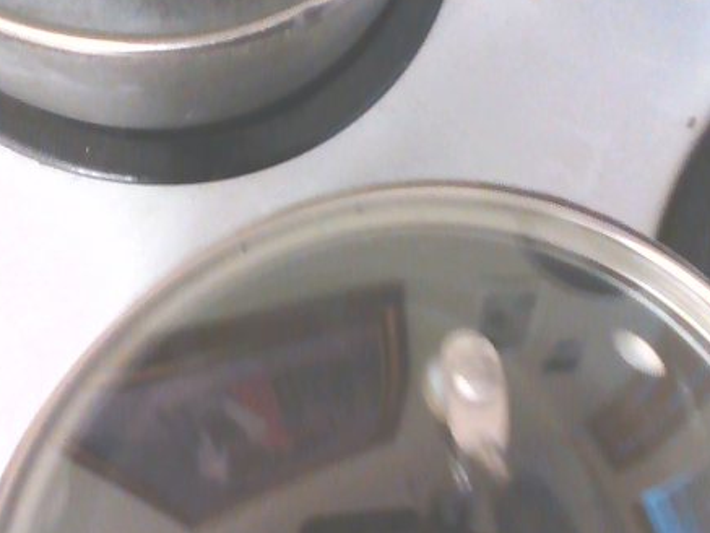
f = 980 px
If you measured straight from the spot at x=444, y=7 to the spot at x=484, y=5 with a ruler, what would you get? 1.3 cm
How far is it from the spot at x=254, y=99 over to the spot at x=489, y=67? 8.1 cm
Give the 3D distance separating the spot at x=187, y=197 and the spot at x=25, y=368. 6.7 cm
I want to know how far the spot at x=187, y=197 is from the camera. 28.8 cm
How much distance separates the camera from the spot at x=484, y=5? 30.7 cm
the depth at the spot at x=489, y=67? 30.7 cm
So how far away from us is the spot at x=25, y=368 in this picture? 27.8 cm
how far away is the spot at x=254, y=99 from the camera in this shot 27.0 cm
